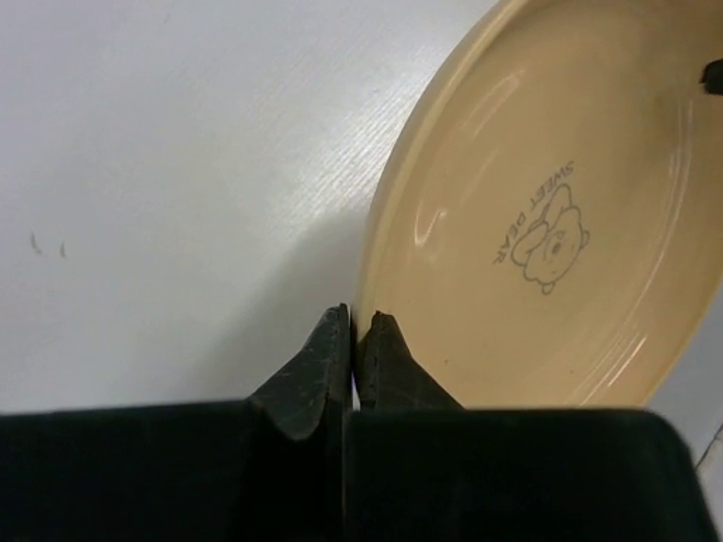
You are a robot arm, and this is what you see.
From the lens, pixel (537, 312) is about 21 cm away.
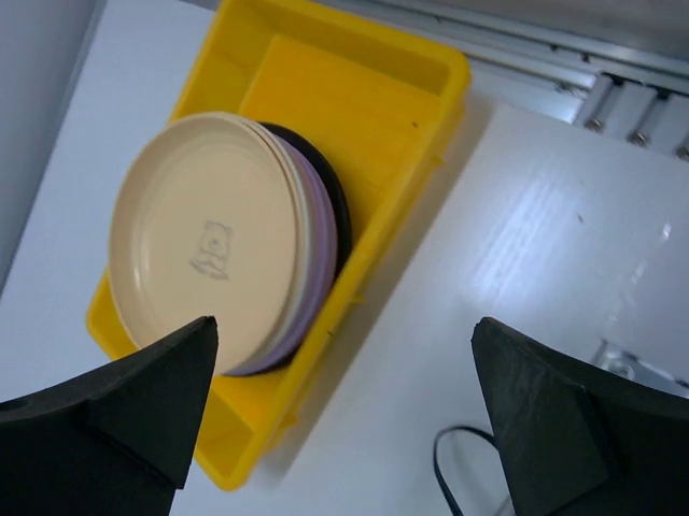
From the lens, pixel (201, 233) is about 34 cm away.
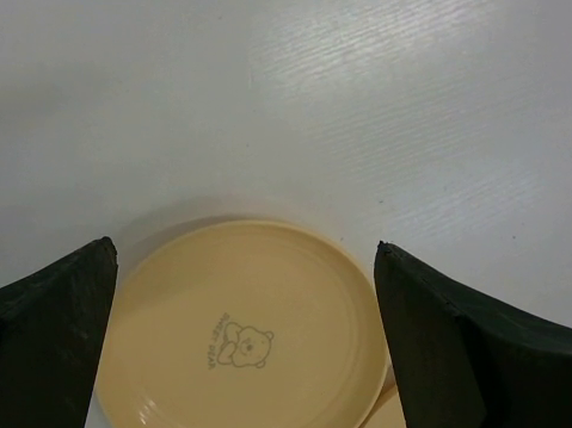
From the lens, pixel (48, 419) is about 10 cm away.
